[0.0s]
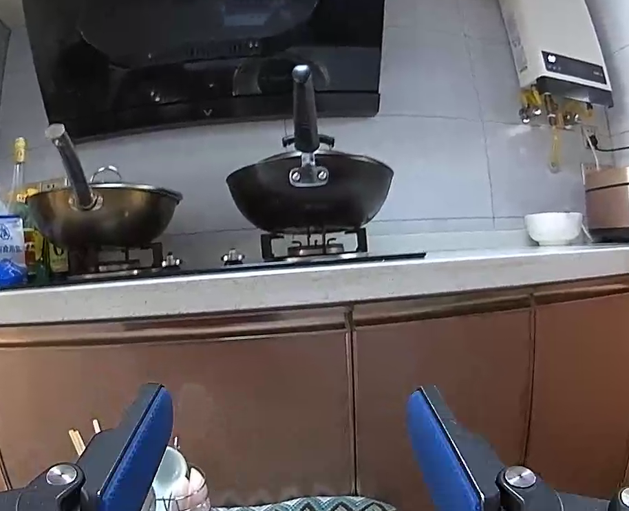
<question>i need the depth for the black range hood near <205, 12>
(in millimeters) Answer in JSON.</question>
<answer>{"estimate_mm": 777}</answer>
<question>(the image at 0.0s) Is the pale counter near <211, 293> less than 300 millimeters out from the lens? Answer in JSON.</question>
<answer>{"estimate": false}</answer>
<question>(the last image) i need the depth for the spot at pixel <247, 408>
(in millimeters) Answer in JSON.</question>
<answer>{"estimate_mm": 539}</answer>
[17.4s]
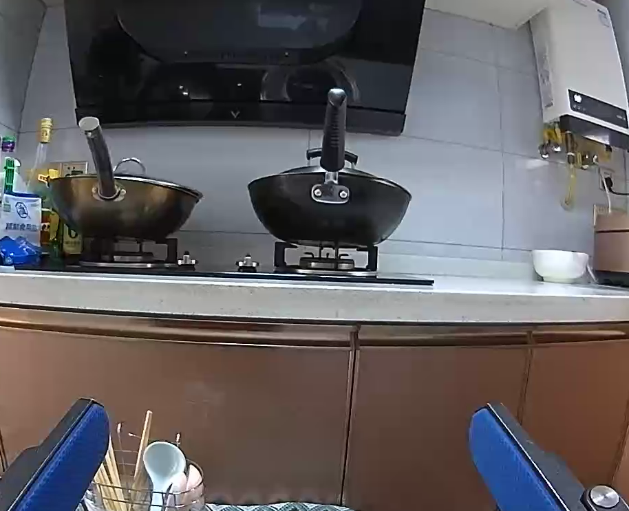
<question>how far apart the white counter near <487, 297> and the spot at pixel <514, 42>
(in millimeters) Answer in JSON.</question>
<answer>{"estimate_mm": 1110}</answer>
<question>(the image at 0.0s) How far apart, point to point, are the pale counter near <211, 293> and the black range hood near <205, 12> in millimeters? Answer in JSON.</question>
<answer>{"estimate_mm": 633}</answer>
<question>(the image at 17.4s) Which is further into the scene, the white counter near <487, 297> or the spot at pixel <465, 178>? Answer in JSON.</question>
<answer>{"estimate": "spot at pixel <465, 178>"}</answer>
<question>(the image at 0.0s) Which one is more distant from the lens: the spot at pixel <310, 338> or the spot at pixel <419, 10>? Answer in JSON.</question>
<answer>{"estimate": "spot at pixel <419, 10>"}</answer>
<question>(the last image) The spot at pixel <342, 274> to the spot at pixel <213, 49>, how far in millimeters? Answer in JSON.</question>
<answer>{"estimate_mm": 544}</answer>
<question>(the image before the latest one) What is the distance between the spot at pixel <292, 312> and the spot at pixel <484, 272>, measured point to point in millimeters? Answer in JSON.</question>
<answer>{"estimate_mm": 276}</answer>
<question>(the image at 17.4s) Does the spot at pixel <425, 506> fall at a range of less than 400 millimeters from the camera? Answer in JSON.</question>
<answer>{"estimate": false}</answer>
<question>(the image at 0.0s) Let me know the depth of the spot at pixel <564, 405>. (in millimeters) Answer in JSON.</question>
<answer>{"estimate_mm": 609}</answer>
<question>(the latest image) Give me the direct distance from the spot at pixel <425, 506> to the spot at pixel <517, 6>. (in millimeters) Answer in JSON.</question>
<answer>{"estimate_mm": 1389}</answer>
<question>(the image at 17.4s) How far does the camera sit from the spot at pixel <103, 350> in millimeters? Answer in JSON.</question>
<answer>{"estimate_mm": 533}</answer>
